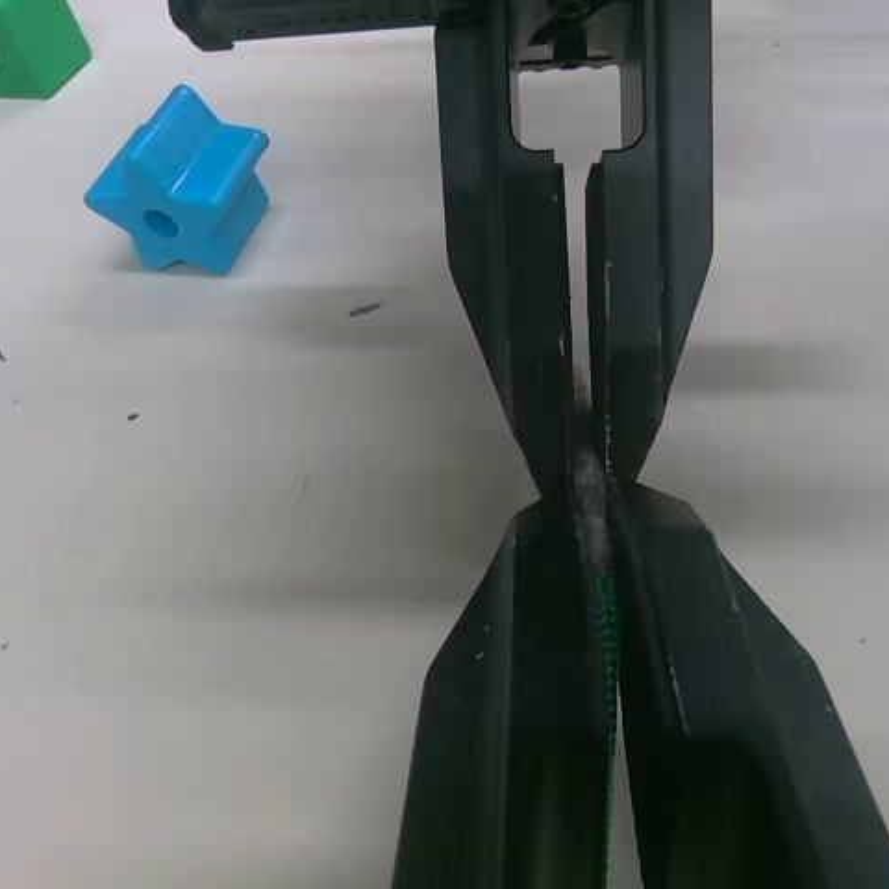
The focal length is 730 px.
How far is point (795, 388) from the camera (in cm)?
14.1
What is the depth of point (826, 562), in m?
0.12
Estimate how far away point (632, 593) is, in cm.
7.1
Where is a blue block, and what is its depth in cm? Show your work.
Position in the image: (184, 189)
Endpoints: (139, 256), (240, 126)
Span in the image = √((240 - 139)² + (256 - 126)²) = 165 px
True span ≈ 3.7 cm
Distance = focal length × true span / span in the image = 730 × 3.7 / 165 = 16.4 cm
